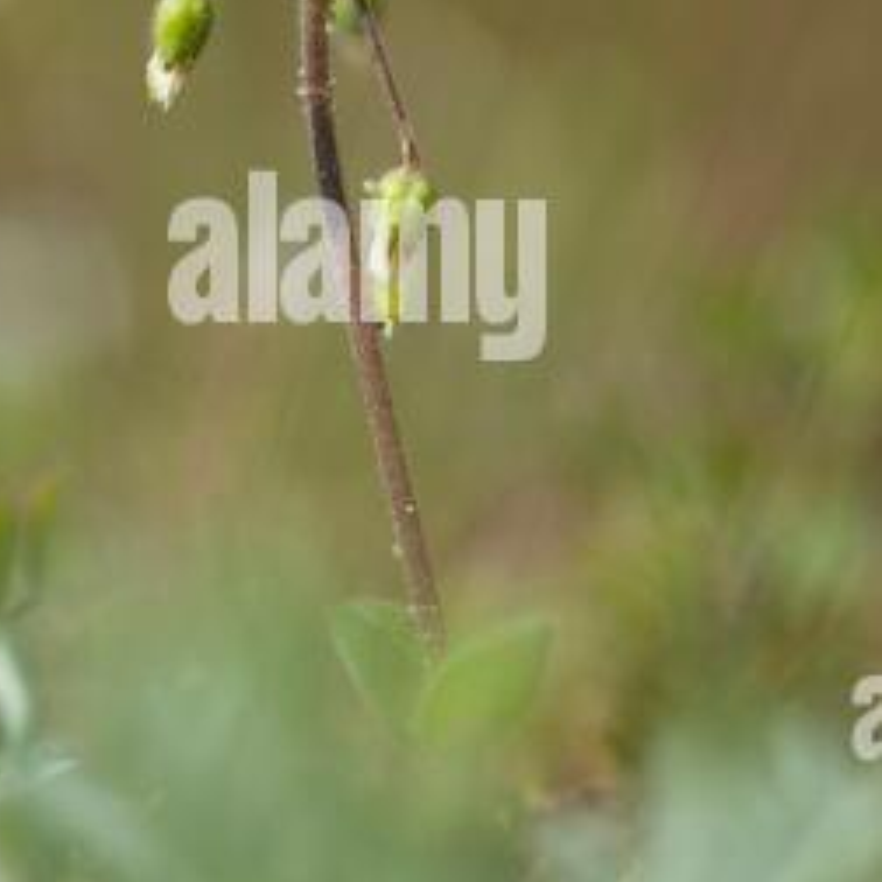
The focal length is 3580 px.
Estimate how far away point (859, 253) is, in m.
0.344
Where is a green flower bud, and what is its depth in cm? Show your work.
Position in the image: (397, 236)
Opposite edges: (386, 334), (407, 166)
Apparent size = √((407 − 386)² + (334 − 166)²) = 169 px
Actual size ≈ 1.2 cm
Depth = focal length × actual size ÷ apparent size = 3580 × 1.2 ÷ 169 = 25.4 cm
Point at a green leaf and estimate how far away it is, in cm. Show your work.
Position in the image: (484, 684)
Opposite edges: (425, 740), (547, 624)
Apparent size = √((547 − 425)² + (740 − 624)²) = 168 px
Actual size ≈ 1.0 cm
Depth = focal length × actual size ÷ apparent size = 3580 × 1.0 ÷ 168 = 21.3 cm
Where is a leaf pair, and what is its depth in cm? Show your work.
Position in the image: (449, 684)
Opposite edges: (337, 652), (537, 694)
Apparent size = √((537 − 337)² + (694 − 652)²) = 204 px
Actual size ≈ 1.2 cm
Depth = focal length × actual size ÷ apparent size = 3580 × 1.2 ÷ 204 = 21.1 cm
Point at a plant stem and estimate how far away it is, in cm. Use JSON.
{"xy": [355, 313], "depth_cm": 25.6}
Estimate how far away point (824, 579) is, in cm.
30.9
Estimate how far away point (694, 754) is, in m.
0.206
